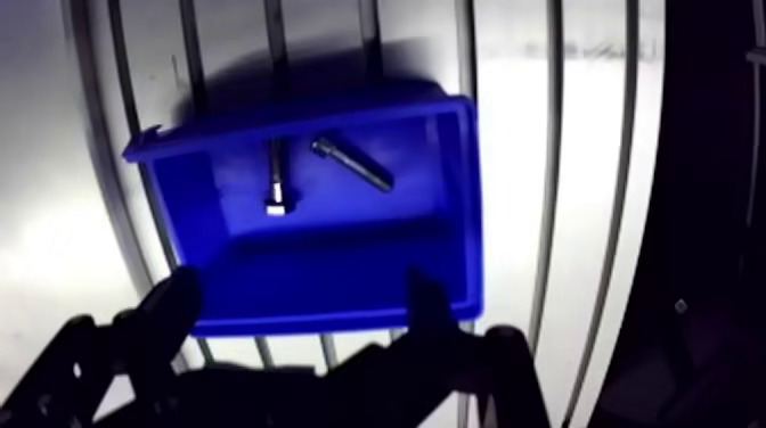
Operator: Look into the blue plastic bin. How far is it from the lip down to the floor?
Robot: Roughly 6.8 cm.
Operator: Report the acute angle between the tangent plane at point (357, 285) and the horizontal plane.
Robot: Roughly 84 degrees.
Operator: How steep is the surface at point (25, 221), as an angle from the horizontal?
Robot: Roughly 0 degrees.
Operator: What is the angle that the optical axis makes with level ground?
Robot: Roughly 66 degrees.
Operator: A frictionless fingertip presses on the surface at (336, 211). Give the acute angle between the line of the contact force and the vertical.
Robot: Roughly 2 degrees.
